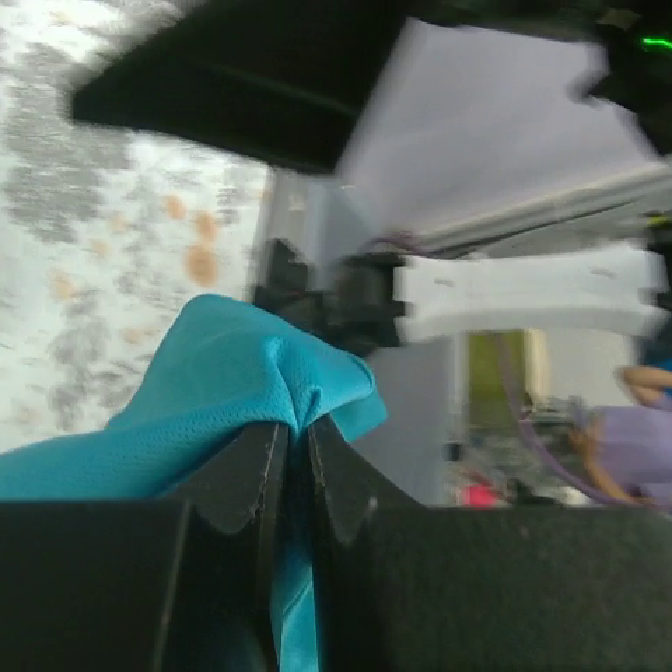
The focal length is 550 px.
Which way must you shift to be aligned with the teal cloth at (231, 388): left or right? From what I can see, left.
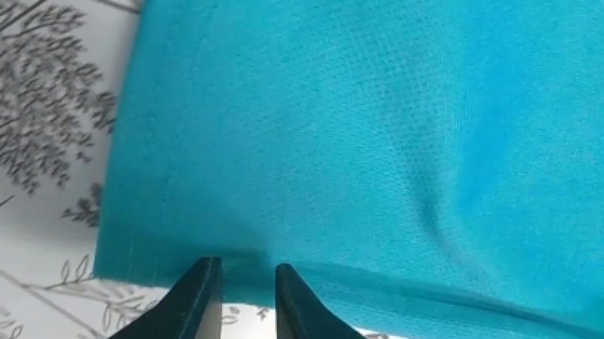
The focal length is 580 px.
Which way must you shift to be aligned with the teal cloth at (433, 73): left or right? From what I can see, right.
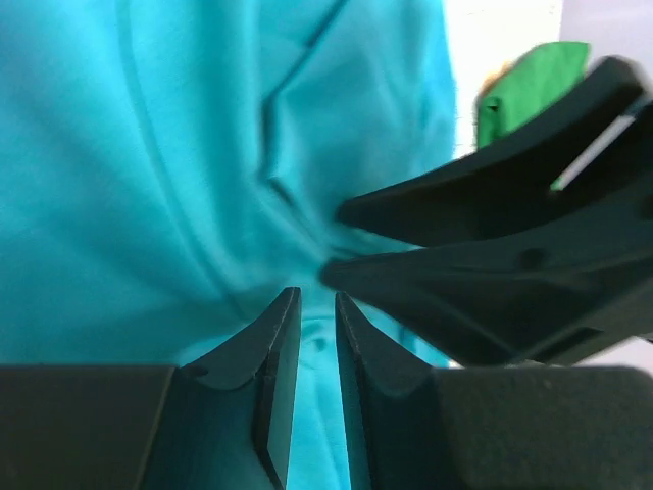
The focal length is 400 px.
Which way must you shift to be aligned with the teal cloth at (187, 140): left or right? From what I can see, left.
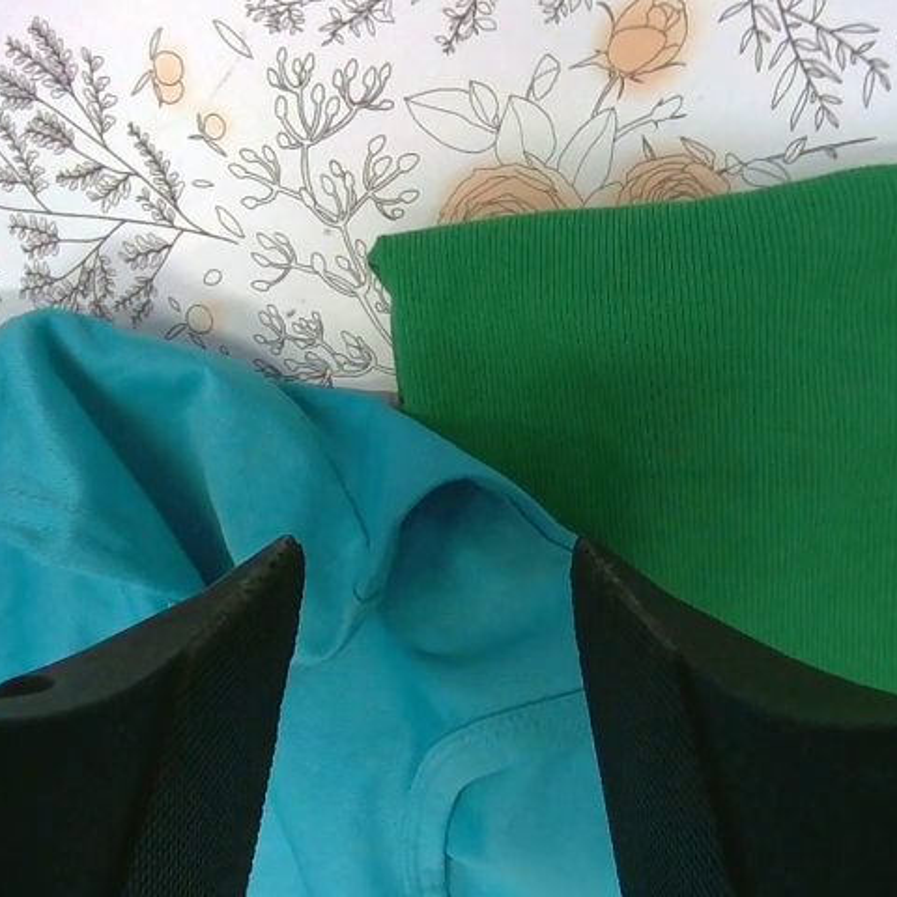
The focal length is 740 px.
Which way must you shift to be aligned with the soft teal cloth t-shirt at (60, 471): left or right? From what I can see, left.
